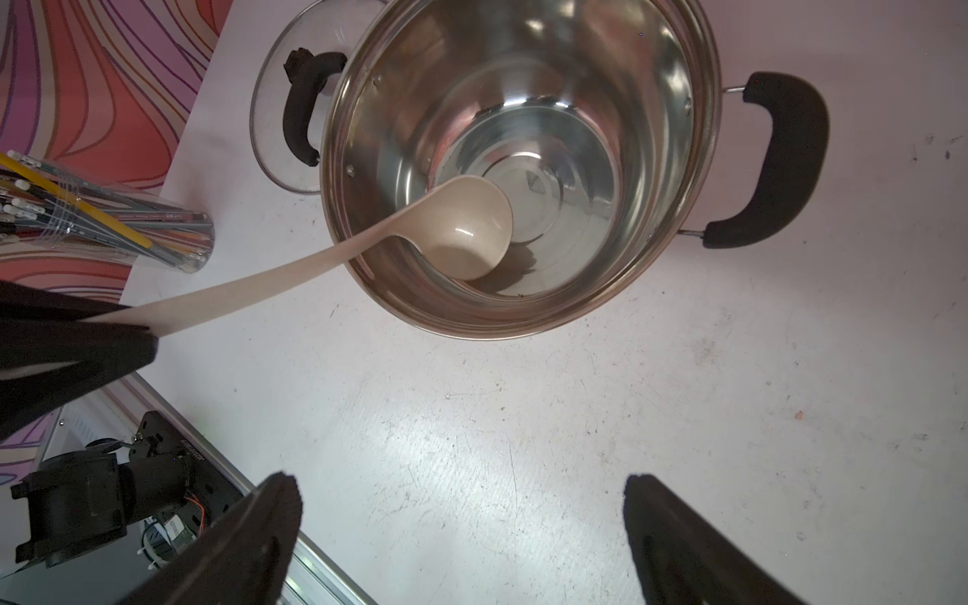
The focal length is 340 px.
Tell me how much farther the gripper must advance to line up with the round steel pot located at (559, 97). around 29.3 centimetres
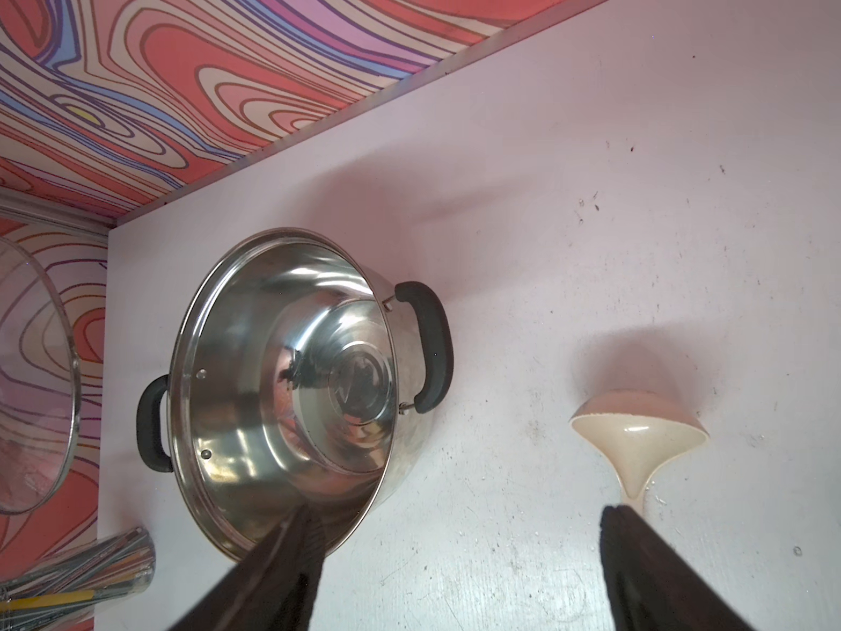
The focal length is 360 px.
Tell me how much farther the gripper must advance to line up with the long cream-beige plastic spoon. around 14.6 centimetres
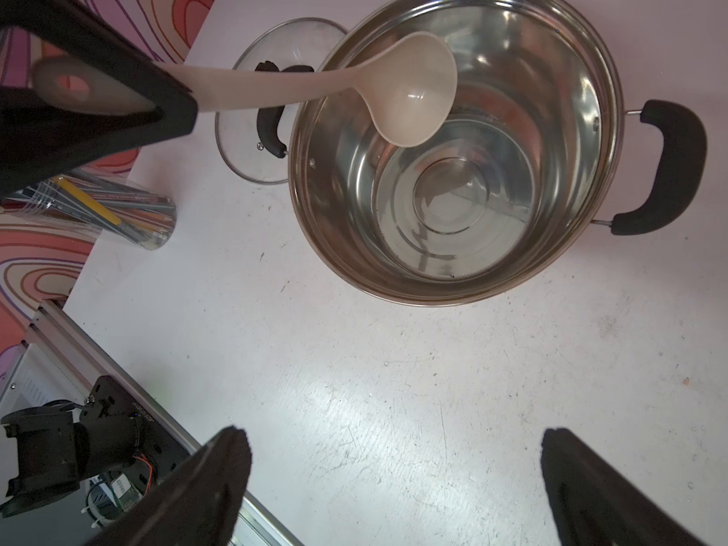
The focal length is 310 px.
Tell me how much farther the gripper must advance to line up with the round steel pot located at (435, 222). around 28.3 centimetres
